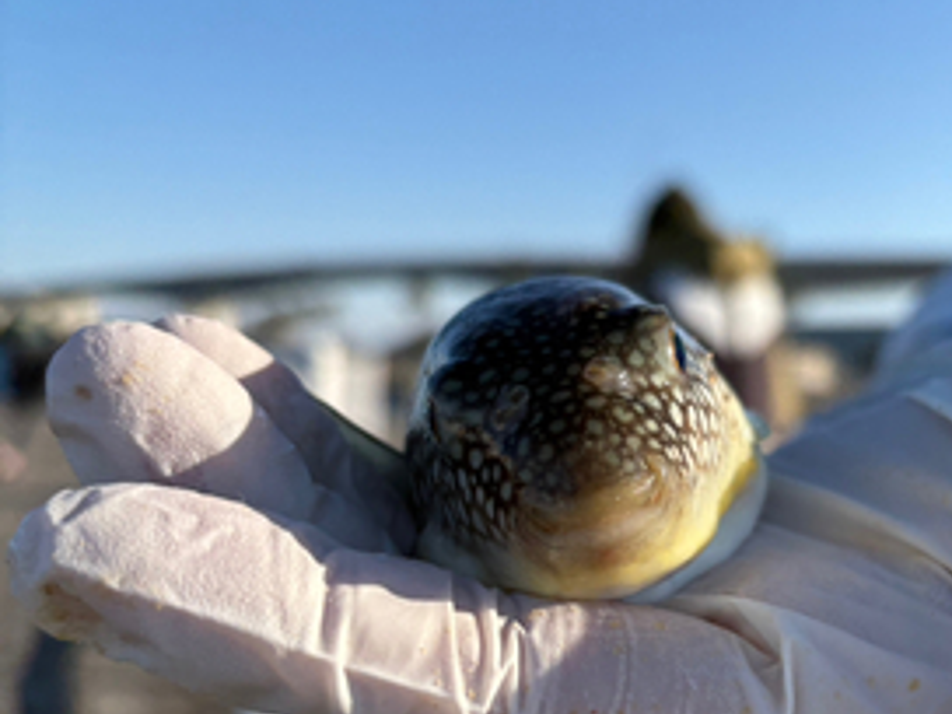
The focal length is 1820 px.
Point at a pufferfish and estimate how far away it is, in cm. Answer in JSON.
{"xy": [579, 446], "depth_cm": 20.9}
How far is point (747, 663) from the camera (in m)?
0.204
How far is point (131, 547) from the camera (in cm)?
18.4
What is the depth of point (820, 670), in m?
0.203
